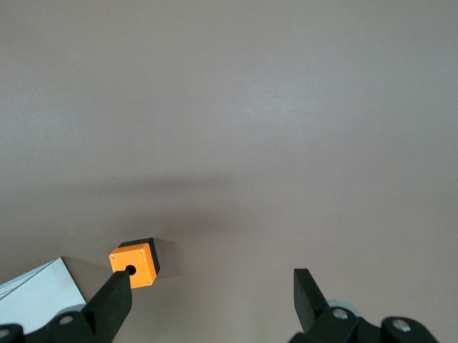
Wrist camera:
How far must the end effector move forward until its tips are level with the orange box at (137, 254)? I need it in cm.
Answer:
Roughly 36.0 cm.
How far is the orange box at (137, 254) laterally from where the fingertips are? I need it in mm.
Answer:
Left by 166 mm.
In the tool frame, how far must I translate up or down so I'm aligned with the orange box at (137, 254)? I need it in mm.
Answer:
Down by 141 mm.
